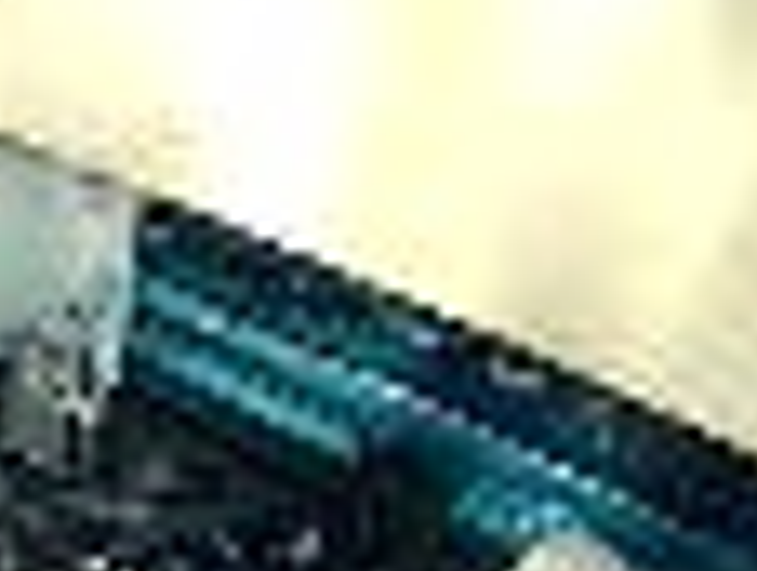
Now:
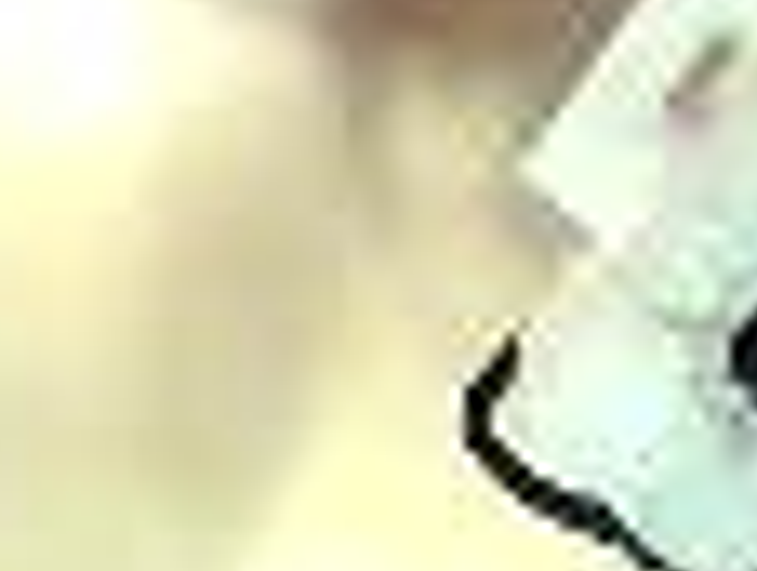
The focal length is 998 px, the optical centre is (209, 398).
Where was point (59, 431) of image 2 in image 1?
out of view
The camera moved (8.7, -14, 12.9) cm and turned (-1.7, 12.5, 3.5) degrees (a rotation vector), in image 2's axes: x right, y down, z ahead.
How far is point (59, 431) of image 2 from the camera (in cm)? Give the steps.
Same point in image 1: out of view, so can't triangulate
Depth by eye ≈ 15.2 cm
